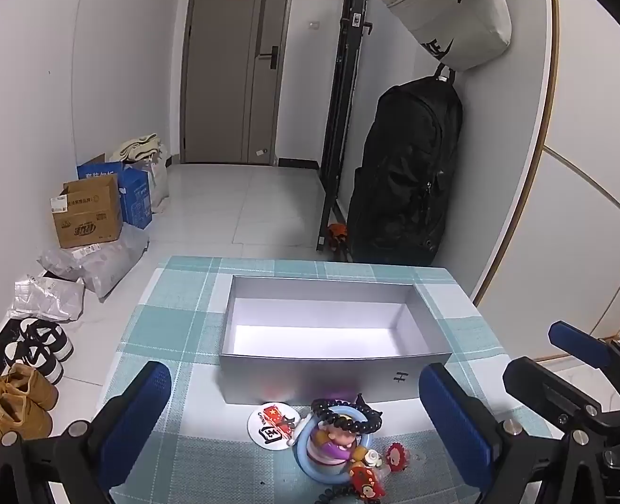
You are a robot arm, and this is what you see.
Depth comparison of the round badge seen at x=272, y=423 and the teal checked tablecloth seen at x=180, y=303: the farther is the teal checked tablecloth.
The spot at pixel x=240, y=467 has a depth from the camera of 6 inches.
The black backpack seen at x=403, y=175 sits 20 inches from the camera.
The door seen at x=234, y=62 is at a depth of 77 inches.
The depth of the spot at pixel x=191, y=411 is 8 inches.
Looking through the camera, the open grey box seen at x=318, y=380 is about 8 inches away.
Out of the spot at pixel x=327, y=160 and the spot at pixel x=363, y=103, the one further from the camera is the spot at pixel x=327, y=160.
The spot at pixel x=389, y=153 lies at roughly 21 inches from the camera.
